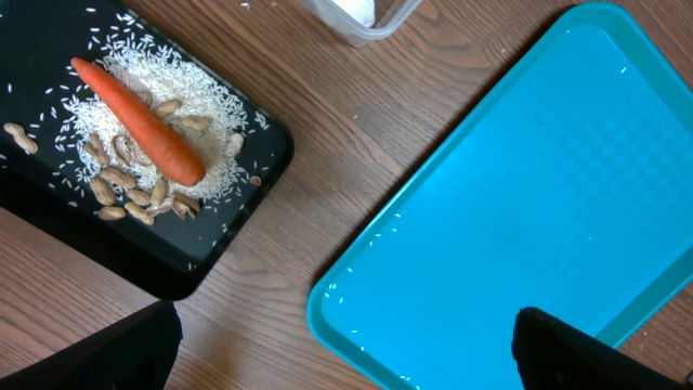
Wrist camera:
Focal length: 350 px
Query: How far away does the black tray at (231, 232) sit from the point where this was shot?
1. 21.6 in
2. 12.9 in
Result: 2
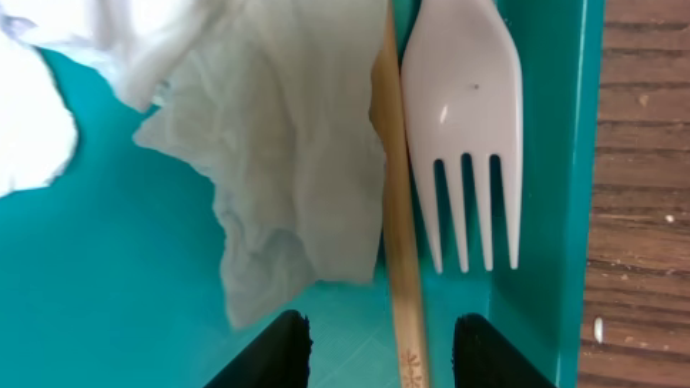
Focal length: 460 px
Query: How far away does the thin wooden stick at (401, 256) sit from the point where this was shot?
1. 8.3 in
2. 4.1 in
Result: 2
